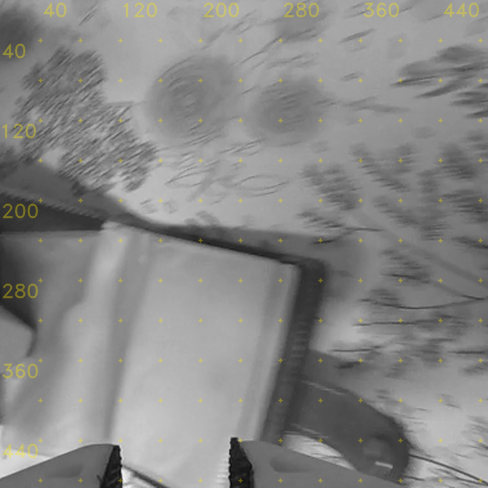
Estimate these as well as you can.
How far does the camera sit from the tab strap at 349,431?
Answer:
18.3 cm
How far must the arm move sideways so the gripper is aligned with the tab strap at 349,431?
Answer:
6.5 cm to the right
